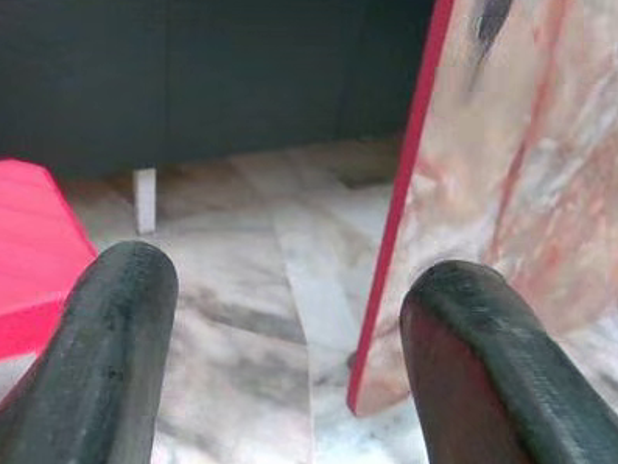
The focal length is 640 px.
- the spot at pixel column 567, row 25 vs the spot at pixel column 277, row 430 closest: spot at pixel column 567, row 25
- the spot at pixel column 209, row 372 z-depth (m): 1.071
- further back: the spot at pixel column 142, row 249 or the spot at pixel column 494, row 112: spot at pixel column 494, row 112
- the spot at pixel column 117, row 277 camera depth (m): 0.085
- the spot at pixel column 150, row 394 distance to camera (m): 0.083
